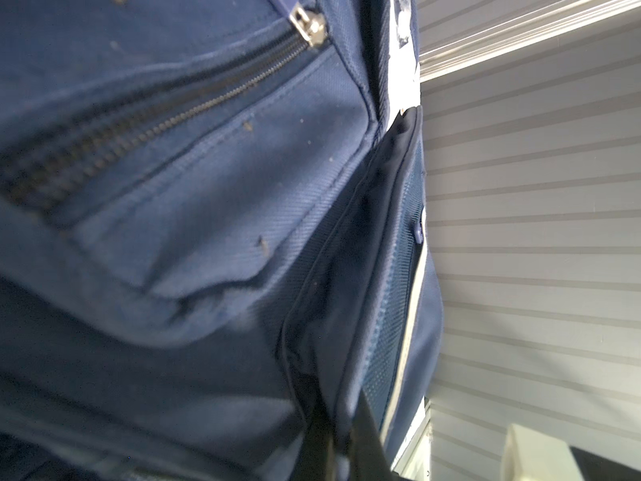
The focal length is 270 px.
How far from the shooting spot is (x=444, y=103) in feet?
1.973

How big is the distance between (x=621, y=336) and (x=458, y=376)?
0.286m

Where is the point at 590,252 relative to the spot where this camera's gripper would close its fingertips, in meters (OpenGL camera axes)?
(0.468, 0.032, -0.344)

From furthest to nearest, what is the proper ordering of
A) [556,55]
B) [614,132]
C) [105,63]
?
[556,55]
[614,132]
[105,63]

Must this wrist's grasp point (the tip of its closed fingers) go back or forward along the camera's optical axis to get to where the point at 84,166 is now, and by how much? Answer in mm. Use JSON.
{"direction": "back", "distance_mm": 40}

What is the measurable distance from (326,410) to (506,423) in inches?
25.50

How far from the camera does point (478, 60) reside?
0.558m

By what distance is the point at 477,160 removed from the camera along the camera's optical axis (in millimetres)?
554

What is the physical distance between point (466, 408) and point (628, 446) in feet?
0.812

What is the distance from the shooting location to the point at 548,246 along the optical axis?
18.69 inches

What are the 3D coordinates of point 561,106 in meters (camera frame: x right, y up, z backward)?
(0.448, 0.232, -0.467)

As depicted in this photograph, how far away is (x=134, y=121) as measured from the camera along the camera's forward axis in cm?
5.8

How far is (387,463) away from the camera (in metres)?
0.060

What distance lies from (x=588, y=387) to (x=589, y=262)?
0.671 ft

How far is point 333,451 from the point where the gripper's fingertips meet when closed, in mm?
25

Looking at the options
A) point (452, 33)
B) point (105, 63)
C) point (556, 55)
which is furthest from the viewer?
point (452, 33)

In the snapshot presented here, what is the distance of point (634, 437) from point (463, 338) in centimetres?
27.7

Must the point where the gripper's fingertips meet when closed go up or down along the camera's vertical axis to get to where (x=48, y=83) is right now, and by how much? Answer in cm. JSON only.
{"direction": "up", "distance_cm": 7.7}

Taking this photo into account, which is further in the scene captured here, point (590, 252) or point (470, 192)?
point (470, 192)

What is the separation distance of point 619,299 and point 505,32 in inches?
19.99

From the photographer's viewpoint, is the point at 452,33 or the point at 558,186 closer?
the point at 558,186

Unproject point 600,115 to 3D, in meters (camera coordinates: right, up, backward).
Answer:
(0.488, 0.204, -0.433)

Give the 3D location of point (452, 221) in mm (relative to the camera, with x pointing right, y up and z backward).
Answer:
(296, 40, -583)

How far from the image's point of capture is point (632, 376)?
0.403m

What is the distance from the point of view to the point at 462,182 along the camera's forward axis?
0.573 meters

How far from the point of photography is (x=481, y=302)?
1.787ft
